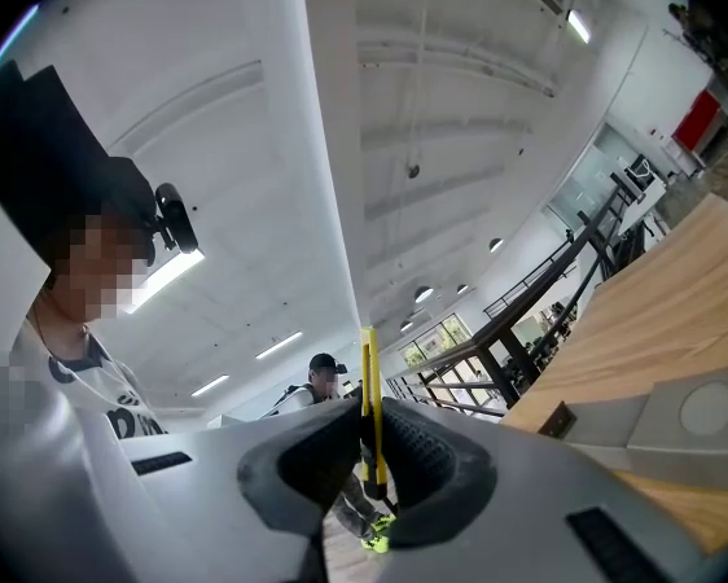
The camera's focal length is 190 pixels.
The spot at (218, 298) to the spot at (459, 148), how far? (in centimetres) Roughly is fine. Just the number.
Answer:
548
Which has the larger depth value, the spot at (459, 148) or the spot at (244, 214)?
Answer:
spot at (459, 148)
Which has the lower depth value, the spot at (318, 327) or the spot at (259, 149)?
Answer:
spot at (259, 149)
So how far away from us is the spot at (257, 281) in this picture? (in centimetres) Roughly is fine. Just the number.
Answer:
357
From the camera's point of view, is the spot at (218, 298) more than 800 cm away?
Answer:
no
